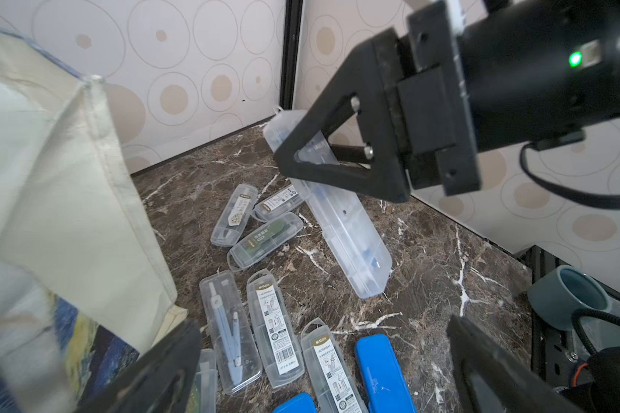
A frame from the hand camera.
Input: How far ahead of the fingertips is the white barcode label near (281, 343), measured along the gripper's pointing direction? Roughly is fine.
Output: 0.13 m
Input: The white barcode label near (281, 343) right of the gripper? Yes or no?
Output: no
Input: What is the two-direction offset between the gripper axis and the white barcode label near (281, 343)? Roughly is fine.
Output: left: 0.05 m and down: 0.21 m
